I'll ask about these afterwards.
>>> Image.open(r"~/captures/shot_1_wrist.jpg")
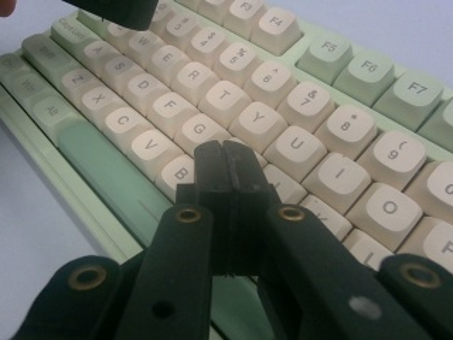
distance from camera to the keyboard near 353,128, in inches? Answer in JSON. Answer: {"estimate_in": 4.6}
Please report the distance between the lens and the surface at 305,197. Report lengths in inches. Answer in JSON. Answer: {"estimate_in": 4.4}
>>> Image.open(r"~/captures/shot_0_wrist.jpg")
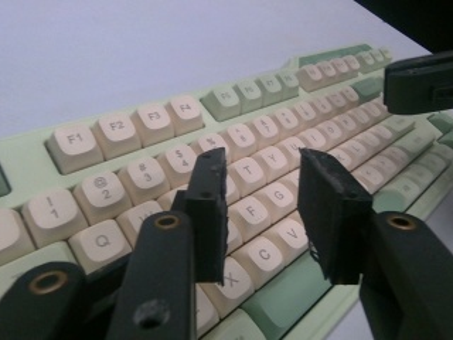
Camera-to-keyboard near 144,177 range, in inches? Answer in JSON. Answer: {"estimate_in": 5.2}
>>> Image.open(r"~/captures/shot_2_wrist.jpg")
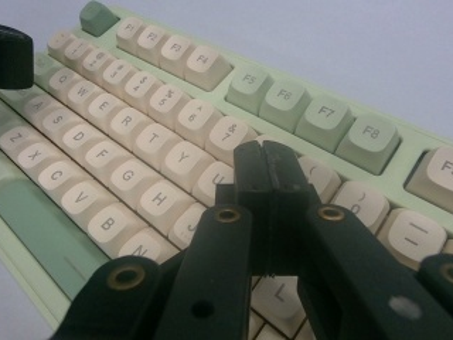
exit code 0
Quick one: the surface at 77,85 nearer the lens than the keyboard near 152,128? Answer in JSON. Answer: {"estimate": false}
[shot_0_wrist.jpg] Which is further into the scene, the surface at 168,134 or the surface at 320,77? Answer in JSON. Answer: {"estimate": "surface at 320,77"}
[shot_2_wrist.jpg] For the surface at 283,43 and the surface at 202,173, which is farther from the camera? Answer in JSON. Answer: {"estimate": "surface at 283,43"}
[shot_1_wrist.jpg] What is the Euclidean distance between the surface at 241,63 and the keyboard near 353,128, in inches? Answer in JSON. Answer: {"estimate_in": 2.2}
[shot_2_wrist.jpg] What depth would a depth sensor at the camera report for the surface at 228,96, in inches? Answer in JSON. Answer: {"estimate_in": 5.6}
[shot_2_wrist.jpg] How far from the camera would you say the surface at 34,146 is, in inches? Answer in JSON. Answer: {"estimate_in": 5.8}
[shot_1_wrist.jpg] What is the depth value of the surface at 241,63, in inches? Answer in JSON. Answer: {"estimate_in": 5.4}
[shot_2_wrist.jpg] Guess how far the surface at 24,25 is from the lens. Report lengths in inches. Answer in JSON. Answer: {"estimate_in": 10.9}
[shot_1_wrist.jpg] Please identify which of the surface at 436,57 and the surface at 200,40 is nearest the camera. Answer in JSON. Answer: {"estimate": "surface at 200,40"}
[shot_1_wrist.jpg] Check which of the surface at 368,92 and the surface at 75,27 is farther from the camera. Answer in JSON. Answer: {"estimate": "surface at 75,27"}
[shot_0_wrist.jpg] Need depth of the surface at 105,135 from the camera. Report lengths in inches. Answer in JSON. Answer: {"estimate_in": 5.4}
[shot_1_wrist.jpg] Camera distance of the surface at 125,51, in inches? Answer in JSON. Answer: {"estimate_in": 6.1}
